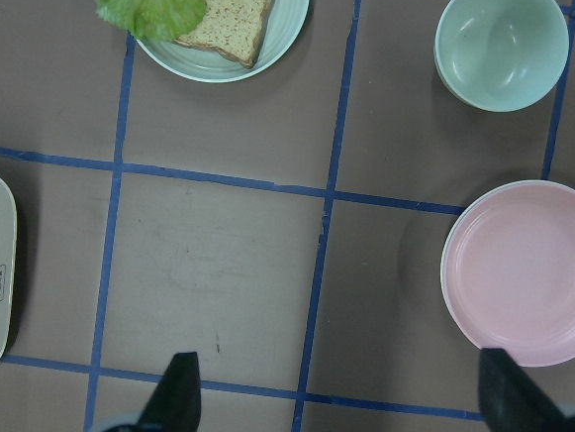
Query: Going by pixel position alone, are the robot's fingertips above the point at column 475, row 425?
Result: Yes.
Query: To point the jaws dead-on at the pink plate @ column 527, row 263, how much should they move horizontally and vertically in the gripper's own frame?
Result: Move the gripper 24.8 centimeters right and 5.8 centimeters down.
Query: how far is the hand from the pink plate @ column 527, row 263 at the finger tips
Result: The pink plate @ column 527, row 263 is 44.2 centimeters away.
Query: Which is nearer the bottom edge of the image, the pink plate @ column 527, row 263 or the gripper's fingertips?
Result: The gripper's fingertips are closer to the bottom edge than the pink plate @ column 527, row 263.
